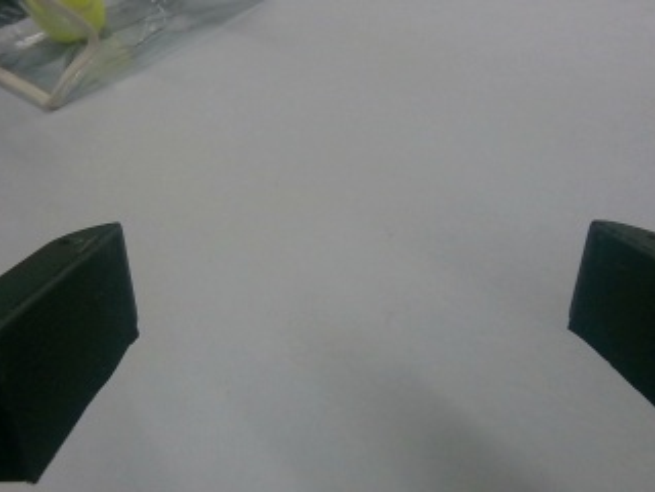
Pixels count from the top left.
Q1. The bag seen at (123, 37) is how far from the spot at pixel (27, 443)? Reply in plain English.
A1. A string stretched from the spot at pixel (27, 443) to the bag seen at (123, 37) would measure 18.6 in.

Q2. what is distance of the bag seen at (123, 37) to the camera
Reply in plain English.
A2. Looking through the camera, the bag seen at (123, 37) is about 17.2 in away.

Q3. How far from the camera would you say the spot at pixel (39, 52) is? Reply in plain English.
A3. The spot at pixel (39, 52) sits 17.8 in from the camera.

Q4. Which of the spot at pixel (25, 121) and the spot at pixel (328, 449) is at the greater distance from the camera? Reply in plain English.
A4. Between the spot at pixel (328, 449) and the spot at pixel (25, 121), the one that lies farther from the camera is the spot at pixel (25, 121).

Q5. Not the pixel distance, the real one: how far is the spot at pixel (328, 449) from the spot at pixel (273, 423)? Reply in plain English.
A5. A straight line from the spot at pixel (328, 449) to the spot at pixel (273, 423) would be 0.8 in long.

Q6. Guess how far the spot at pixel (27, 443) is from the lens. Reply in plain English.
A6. Seen from the camera, the spot at pixel (27, 443) lies at a depth of 2.4 in.

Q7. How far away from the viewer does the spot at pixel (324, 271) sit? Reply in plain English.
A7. In camera coordinates, the spot at pixel (324, 271) has a depth of 7.6 in.

